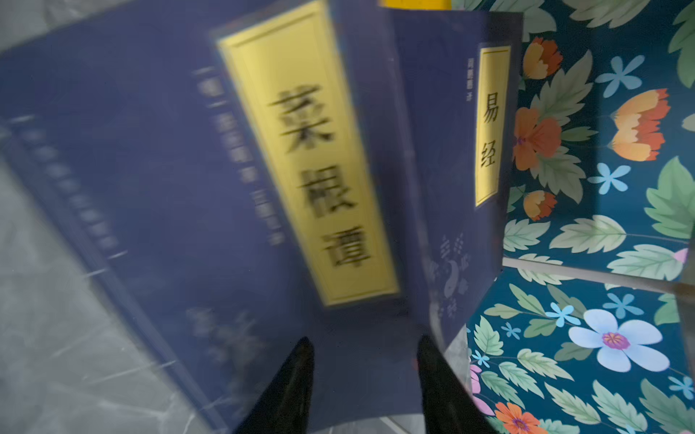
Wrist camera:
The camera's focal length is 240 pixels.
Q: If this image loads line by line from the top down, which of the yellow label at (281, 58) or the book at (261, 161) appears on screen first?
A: the yellow label
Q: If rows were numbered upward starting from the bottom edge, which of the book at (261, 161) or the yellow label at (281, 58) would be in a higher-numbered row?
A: the yellow label
